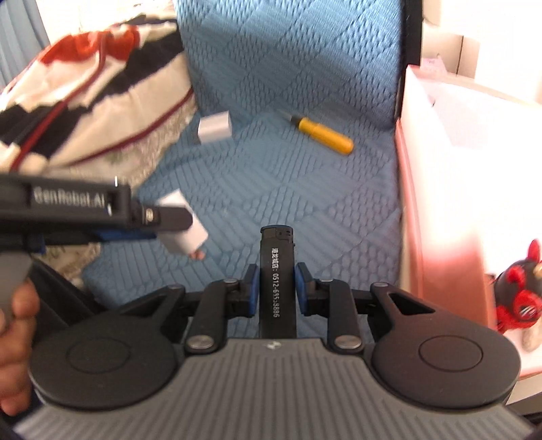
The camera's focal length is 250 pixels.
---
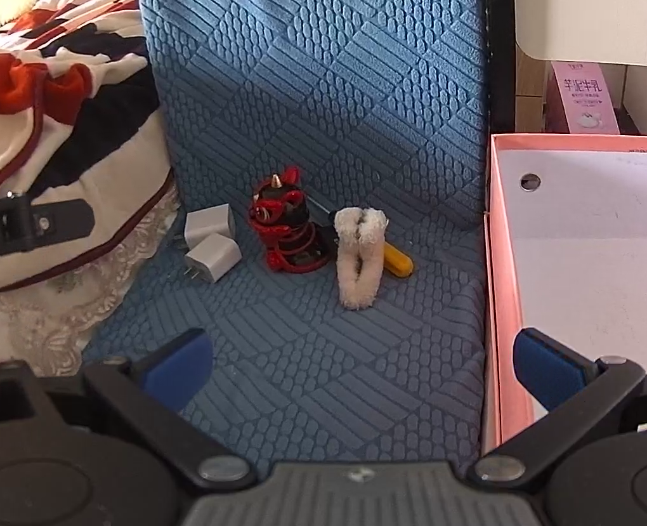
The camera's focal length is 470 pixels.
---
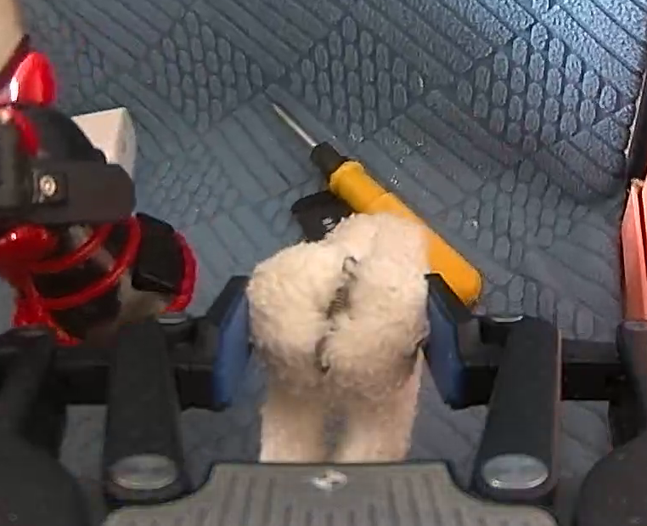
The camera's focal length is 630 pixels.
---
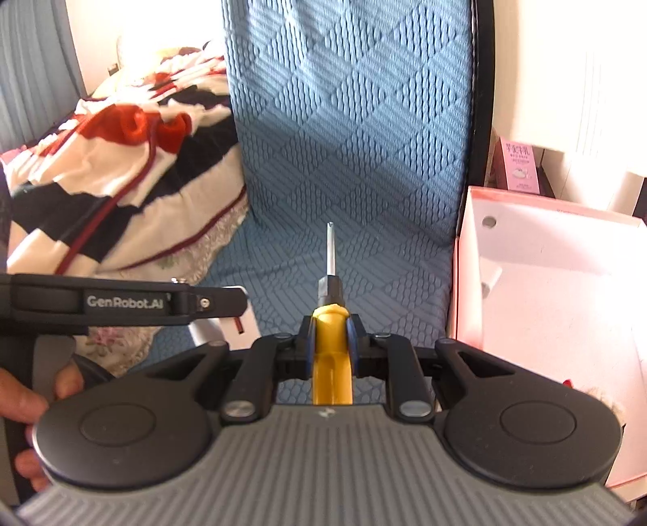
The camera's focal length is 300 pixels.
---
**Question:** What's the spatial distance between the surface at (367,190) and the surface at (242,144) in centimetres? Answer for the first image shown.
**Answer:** Somewhere around 19.8 cm.

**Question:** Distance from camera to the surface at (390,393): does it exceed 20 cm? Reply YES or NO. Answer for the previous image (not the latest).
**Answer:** NO

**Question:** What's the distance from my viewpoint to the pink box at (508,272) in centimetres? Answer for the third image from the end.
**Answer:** It's roughly 26.3 cm from the lens.

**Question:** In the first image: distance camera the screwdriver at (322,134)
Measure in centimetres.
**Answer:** Roughly 34.7 cm.

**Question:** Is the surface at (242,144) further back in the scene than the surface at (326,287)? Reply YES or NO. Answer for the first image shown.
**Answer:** YES

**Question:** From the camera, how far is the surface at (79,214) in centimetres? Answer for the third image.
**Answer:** I'd say 16.6 cm.

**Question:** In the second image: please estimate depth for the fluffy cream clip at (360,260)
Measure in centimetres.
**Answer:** Somewhere near 42.9 cm.

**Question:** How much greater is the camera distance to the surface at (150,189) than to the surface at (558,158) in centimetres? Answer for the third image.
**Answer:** 4.7 cm.

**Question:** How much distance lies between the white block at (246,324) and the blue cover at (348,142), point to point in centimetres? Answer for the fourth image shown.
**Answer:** About 30.3 cm.

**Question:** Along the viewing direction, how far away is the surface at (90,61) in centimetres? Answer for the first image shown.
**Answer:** It's 25.7 cm away.

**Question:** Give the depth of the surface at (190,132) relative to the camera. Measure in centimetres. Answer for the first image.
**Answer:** It's about 41.1 cm away.

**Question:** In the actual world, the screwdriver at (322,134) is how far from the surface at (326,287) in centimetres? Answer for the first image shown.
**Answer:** They're about 29.2 cm apart.

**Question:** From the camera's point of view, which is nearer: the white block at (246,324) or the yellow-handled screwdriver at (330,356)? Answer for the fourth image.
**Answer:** The yellow-handled screwdriver, by the look of it.

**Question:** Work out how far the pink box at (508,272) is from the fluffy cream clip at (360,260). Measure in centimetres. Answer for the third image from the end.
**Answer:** approx 18.3 cm

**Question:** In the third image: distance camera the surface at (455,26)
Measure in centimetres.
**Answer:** Looks like 26.8 cm.

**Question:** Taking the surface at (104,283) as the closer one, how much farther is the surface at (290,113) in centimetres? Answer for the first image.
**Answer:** Looks like 15.7 cm.

